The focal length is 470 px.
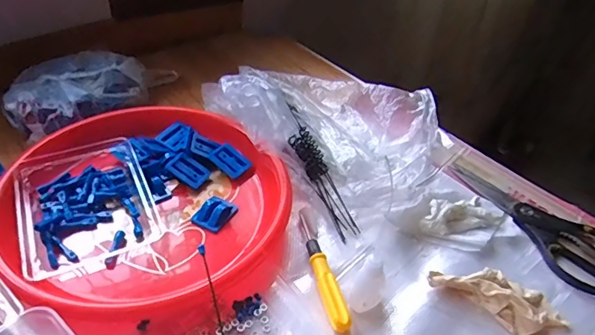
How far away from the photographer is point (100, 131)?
0.559 meters

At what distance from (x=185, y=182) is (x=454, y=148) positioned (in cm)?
36.2

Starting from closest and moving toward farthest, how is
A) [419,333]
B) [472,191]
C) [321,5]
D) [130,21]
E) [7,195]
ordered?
[419,333] < [7,195] < [472,191] < [130,21] < [321,5]

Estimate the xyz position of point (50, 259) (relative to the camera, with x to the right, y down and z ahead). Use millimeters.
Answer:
(-238, 88, 452)

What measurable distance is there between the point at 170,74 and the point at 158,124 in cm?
15.6

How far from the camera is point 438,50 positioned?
4.335 feet

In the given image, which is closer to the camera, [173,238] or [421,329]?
[421,329]

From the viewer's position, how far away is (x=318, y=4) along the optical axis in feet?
3.631

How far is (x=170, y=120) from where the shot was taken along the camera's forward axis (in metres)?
0.600

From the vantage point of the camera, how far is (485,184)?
580 millimetres

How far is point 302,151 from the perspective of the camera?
22.57 inches

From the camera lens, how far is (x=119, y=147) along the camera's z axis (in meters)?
0.555

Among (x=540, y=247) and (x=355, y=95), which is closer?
(x=540, y=247)

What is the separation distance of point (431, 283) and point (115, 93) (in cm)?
46.5

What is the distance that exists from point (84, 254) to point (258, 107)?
0.237m

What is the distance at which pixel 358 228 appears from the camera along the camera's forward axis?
0.510 m

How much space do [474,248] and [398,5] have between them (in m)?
0.804

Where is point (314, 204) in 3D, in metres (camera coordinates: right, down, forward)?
(0.019, 0.042, 0.534)

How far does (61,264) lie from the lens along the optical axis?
451 mm

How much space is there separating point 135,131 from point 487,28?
3.058 ft

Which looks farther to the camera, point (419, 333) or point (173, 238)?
point (173, 238)

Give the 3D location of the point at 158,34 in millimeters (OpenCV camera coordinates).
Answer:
(-228, -217, 770)

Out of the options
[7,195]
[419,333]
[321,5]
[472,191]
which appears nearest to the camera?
[419,333]
